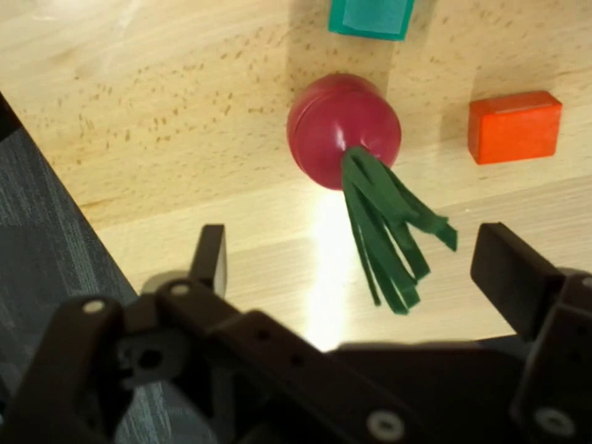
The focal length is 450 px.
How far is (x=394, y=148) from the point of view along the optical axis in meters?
0.202

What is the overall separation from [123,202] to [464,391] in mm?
248

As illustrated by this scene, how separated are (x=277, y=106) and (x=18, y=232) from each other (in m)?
1.469

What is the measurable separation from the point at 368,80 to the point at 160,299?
0.547ft

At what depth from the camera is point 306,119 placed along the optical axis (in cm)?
19.8

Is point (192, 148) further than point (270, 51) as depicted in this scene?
Yes

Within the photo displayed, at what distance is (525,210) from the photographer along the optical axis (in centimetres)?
27.4

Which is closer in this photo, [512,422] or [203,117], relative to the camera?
[512,422]

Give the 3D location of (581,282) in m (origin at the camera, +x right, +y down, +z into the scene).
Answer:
(0.074, 0.016, 0.120)

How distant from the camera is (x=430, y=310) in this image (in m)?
0.325

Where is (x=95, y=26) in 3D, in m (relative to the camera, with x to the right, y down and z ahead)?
(-0.100, -0.098, 0.224)

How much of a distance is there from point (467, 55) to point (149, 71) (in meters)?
0.161

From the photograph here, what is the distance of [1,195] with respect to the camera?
52.76 inches

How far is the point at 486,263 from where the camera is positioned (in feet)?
0.515

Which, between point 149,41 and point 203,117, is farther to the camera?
point 203,117

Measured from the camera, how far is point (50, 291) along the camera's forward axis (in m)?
1.561

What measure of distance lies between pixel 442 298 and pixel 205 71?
0.215 m

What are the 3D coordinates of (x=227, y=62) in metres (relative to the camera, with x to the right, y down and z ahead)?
(-0.035, -0.081, 0.230)

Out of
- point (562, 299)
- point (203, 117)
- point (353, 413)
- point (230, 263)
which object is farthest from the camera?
point (230, 263)

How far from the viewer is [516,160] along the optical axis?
0.767ft

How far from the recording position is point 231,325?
0.091 meters

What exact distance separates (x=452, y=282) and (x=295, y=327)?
0.385 ft

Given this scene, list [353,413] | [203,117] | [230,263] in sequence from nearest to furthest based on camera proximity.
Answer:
[353,413]
[203,117]
[230,263]
